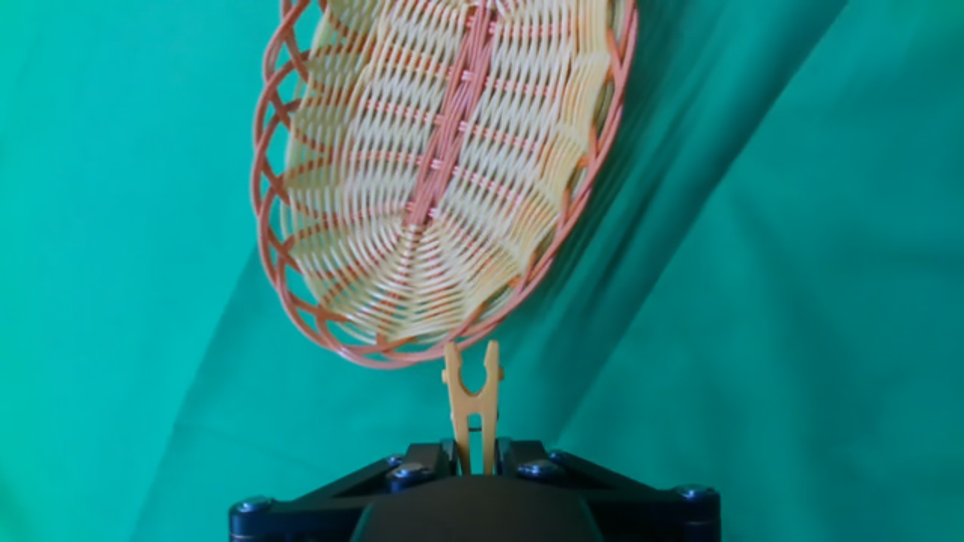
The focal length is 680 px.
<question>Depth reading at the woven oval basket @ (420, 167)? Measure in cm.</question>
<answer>31 cm</answer>
